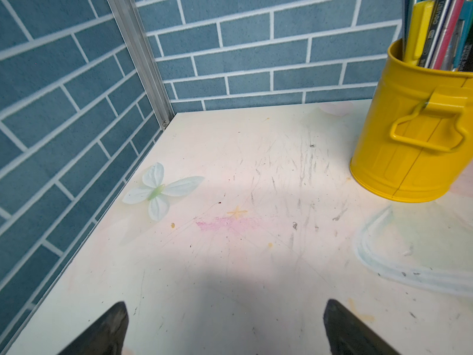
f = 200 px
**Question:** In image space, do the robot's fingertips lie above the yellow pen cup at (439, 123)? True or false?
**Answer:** False

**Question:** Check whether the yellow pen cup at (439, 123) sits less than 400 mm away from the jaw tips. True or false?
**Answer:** True

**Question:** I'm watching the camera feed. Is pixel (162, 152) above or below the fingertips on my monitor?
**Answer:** Above

